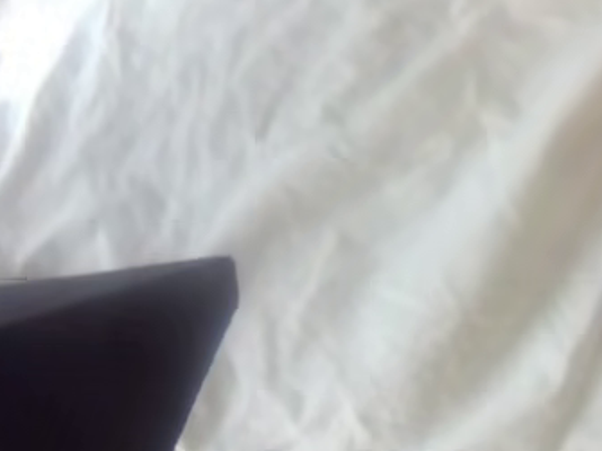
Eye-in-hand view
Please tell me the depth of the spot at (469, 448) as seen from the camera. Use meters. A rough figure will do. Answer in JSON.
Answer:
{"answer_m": 0.26}
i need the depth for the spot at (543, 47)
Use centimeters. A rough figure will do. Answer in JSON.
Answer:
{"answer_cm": 28}
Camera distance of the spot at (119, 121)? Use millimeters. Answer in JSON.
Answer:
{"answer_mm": 411}
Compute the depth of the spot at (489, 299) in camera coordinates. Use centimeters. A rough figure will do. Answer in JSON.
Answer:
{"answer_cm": 28}
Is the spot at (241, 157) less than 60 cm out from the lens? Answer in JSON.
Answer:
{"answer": true}
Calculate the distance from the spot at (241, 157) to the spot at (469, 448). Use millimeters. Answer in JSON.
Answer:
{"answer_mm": 199}
